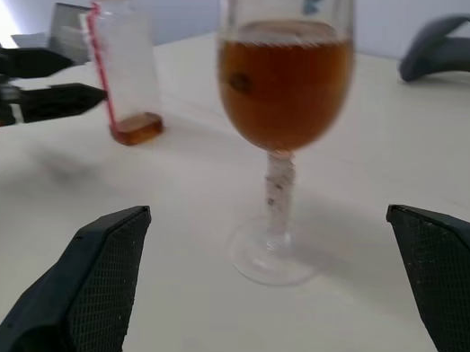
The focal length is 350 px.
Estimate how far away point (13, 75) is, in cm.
29.5
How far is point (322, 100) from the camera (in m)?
0.16
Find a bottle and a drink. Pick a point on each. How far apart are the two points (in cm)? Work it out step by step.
Bottle: pixel (119, 29), depth ≈ 33.2 cm
Drink: pixel (279, 92), depth ≈ 15.2 cm
Gap across the image ≈ 16.7 cm
Depth gap = 33.2 - 15.2 = 18.0 cm
Straight-line distance = √(gap across the image² + depth gap²) = √(16.7² + 18.0²) = 24.6 cm
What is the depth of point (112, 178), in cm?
33.4
